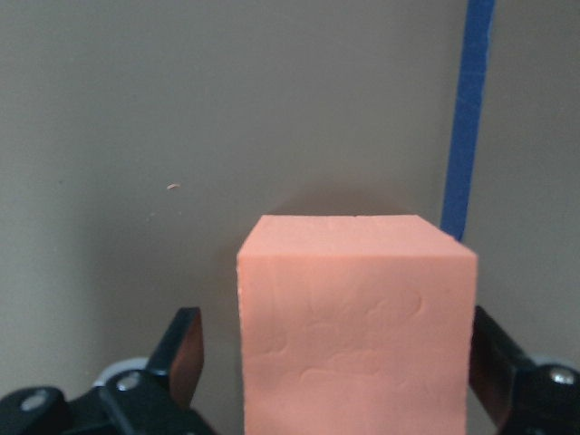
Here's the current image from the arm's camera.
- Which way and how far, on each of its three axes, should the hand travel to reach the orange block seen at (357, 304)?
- 0.005m to the right, 0.025m up and 0.043m back
